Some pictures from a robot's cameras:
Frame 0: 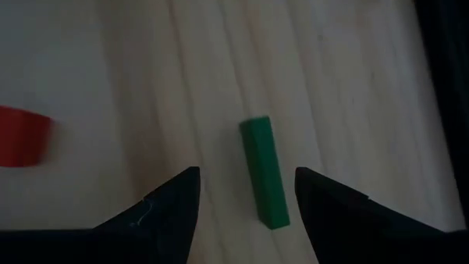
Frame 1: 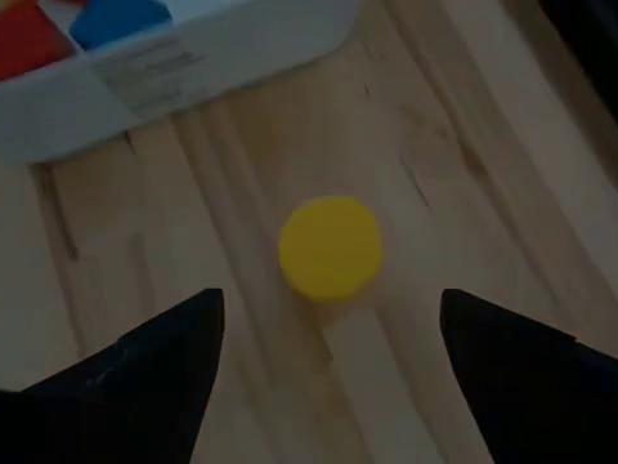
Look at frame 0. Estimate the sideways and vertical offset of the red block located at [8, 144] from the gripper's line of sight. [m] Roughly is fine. 0.12 m left and 0.01 m up
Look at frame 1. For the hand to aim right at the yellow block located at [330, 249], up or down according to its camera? Up
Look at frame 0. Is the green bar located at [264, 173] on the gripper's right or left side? Right
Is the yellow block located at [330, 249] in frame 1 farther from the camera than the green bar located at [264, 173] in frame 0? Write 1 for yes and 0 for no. 0
